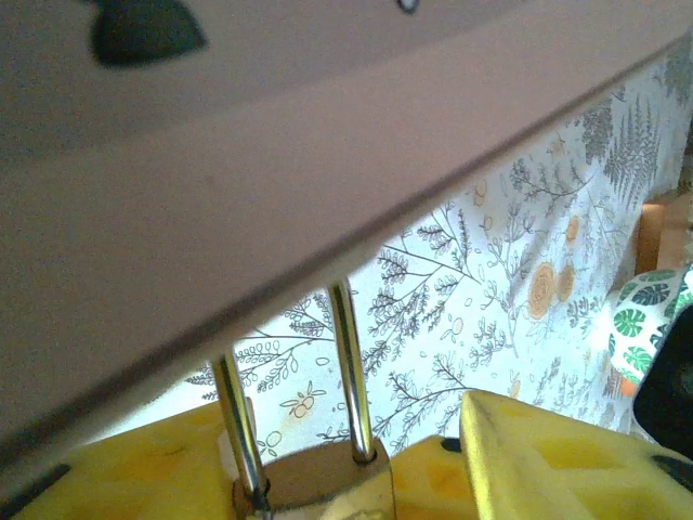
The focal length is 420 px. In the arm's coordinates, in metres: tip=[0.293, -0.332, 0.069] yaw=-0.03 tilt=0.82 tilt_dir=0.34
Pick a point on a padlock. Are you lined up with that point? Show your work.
Padlock: pixel (325, 482)
Going straight down, the gripper lands at: (241, 353)
Gap right in the image ≈ -0.019 m, ignoring height (the point only appears right of the landing spot because of the viewpoint)
Gap up in the image ≈ -0.002 m
Image right, in the arm's axes = (cos(yaw), sin(yaw)) = (cos(-0.03), sin(-0.03)) = (1.000, -0.030)
Image up, in the arm's axes = (-sin(yaw), cos(yaw)) = (0.030, 1.000)
Move = gap right × image right + gap up × image up = -0.019 × (1.000, -0.030) + (-0.002) × (0.030, 1.000) = (-0.019, -0.001) m
New position = tip + move = (0.293, -0.332) + (-0.019, -0.001) = (0.274, -0.333) m
Length of the move = √((-0.019)² + (-0.001)²) = 0.019 m
Lined up (within 0.02 m)? 0.019 < 0.02, so yes
